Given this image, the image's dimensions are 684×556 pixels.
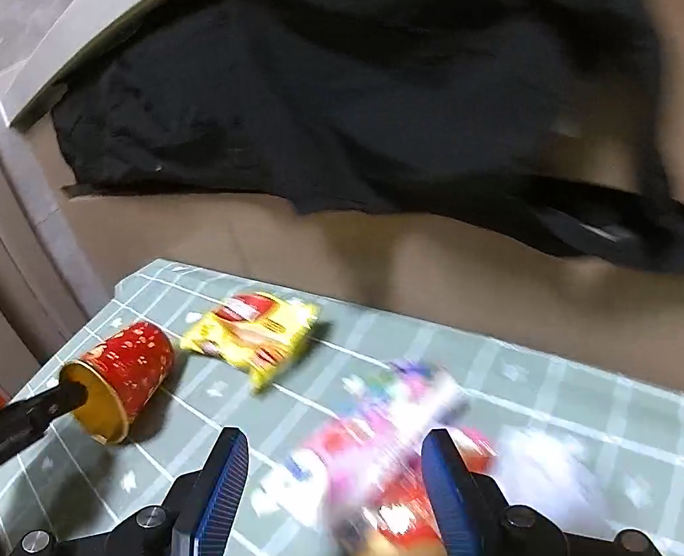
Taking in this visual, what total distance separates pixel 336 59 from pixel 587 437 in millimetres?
257

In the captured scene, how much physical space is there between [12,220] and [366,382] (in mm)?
696

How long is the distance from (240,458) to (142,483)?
186 millimetres

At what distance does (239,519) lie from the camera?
19.7 centimetres

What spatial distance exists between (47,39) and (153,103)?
0.656 feet

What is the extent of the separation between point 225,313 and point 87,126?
30.0 cm

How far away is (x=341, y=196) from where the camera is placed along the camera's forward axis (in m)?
0.238

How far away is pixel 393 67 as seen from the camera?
0.198 metres

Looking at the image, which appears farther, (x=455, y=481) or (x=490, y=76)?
(x=490, y=76)

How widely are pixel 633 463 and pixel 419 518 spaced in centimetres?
12.9

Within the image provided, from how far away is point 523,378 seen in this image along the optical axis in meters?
0.233

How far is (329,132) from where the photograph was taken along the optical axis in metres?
0.233

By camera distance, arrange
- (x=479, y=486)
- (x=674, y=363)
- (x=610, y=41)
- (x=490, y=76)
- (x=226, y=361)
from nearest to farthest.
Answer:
(x=479, y=486) → (x=610, y=41) → (x=490, y=76) → (x=674, y=363) → (x=226, y=361)

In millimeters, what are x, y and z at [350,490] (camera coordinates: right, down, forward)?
(5, 99, 172)

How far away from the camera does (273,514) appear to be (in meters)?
0.197

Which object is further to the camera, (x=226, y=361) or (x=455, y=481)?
(x=226, y=361)

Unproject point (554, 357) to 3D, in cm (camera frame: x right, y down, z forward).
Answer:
(14.1, 4.8, 24.1)

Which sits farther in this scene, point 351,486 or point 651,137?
point 351,486

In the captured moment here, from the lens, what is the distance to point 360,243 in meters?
0.298

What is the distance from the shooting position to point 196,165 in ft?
1.058

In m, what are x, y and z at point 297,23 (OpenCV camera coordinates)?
(-0.024, -0.151, 0.205)

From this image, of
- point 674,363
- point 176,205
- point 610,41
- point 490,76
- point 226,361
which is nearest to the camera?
point 610,41

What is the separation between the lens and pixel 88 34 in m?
0.272
